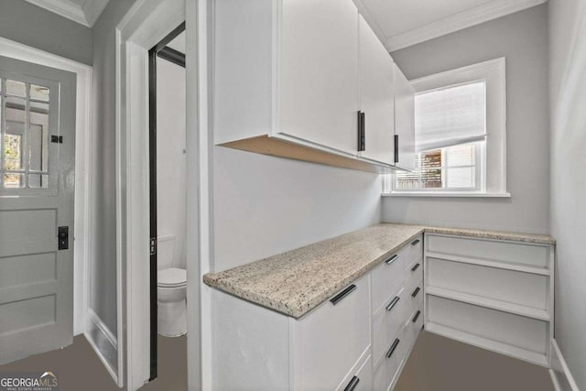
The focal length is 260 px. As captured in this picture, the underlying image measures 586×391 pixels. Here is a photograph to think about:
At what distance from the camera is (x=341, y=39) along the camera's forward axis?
132 centimetres

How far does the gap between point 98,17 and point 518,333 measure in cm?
412

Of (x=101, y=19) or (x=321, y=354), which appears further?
(x=101, y=19)

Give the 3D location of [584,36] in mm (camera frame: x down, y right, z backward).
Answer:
(-787, 1441, -1288)

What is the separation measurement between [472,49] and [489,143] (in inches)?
34.1

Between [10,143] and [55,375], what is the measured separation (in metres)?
1.62

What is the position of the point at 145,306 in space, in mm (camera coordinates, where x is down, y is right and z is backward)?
(702, -937, -1651)

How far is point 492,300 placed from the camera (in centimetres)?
211

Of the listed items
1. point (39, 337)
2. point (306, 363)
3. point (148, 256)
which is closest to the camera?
point (306, 363)

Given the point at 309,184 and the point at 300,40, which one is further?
the point at 309,184

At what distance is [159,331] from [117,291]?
84cm

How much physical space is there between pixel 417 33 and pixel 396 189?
1.55m

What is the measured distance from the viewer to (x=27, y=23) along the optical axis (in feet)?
6.15

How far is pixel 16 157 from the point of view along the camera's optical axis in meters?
1.89

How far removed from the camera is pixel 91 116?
2166mm

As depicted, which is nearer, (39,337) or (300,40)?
(300,40)

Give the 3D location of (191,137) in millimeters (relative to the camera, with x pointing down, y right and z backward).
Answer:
(-252, -443, -1141)

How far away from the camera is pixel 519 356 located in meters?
1.99

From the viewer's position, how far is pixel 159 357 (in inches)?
75.9

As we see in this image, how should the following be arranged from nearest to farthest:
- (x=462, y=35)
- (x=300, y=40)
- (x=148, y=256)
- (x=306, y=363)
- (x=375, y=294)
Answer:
(x=306, y=363)
(x=300, y=40)
(x=375, y=294)
(x=148, y=256)
(x=462, y=35)

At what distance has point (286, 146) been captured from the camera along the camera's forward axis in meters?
1.16

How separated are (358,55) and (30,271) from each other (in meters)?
2.74

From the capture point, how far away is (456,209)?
242 centimetres
